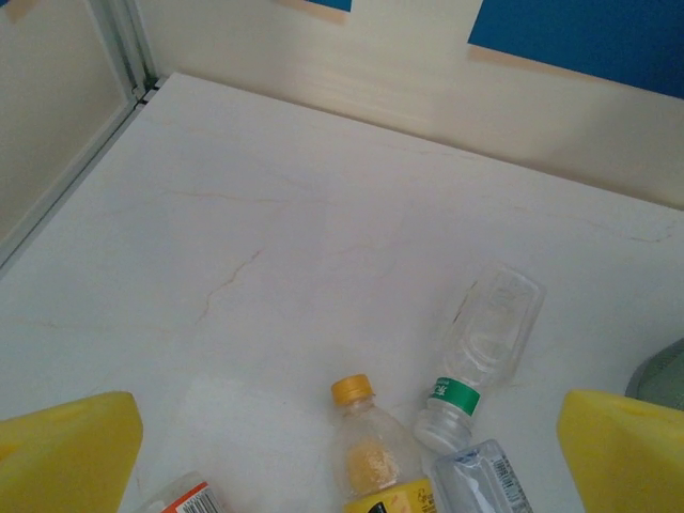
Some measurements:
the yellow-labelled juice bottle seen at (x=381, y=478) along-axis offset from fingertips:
11.4 cm
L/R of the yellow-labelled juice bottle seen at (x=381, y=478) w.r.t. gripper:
Right
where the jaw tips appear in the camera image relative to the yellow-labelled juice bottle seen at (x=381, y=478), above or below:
Above
